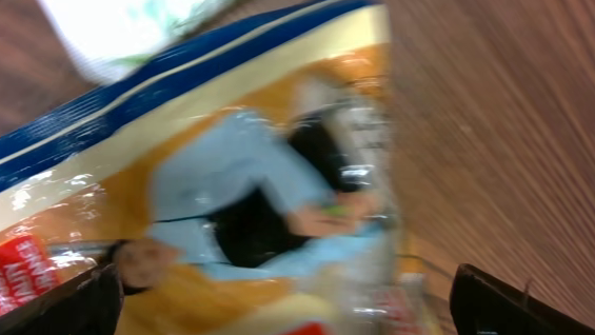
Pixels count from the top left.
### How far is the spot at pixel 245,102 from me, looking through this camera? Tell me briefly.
Maybe 8.3 centimeters.

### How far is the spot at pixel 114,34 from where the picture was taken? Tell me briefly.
Somewhere near 10.1 centimeters.

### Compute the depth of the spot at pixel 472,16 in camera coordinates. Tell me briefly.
That's 14.4 centimeters.

